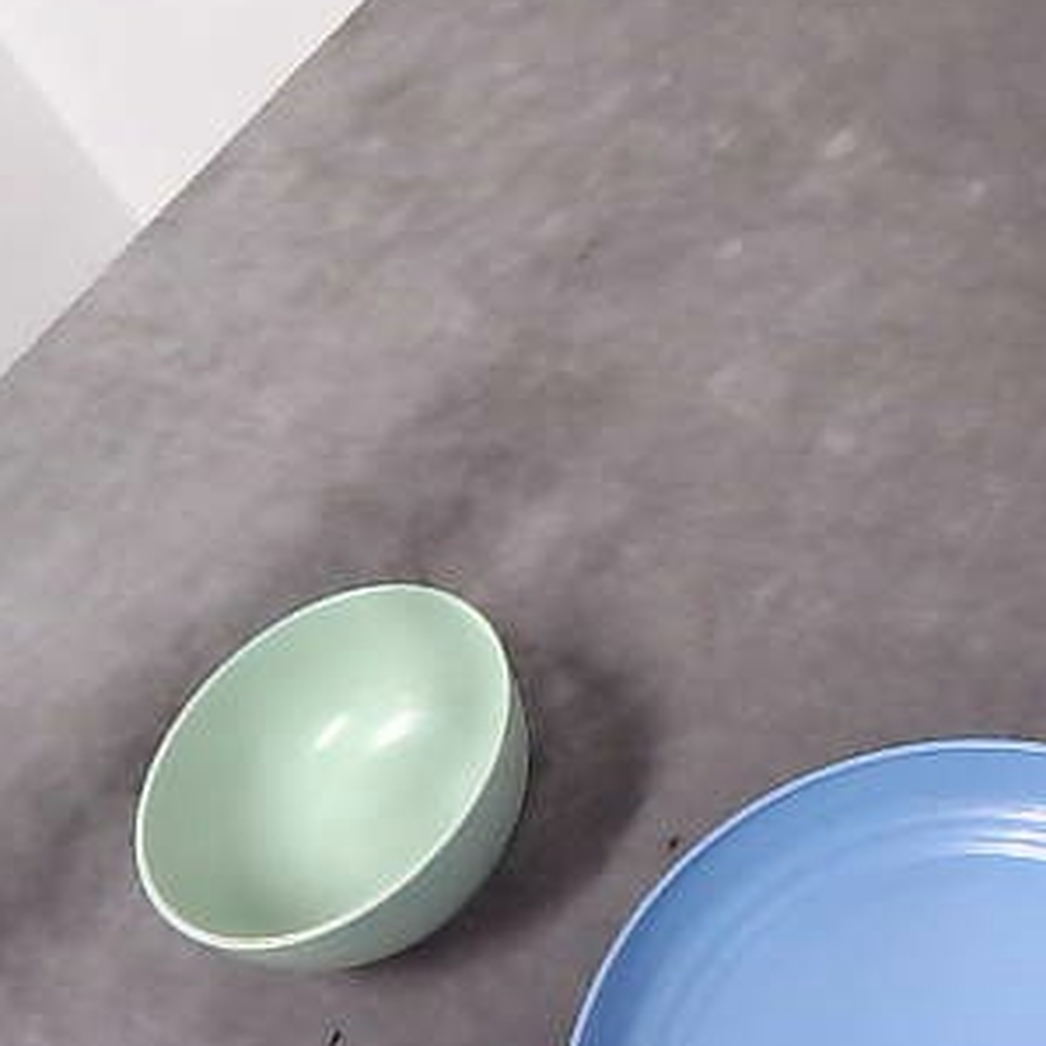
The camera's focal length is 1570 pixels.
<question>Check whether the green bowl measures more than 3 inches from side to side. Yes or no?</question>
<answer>yes</answer>
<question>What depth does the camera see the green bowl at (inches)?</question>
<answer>About 21.8 inches.</answer>
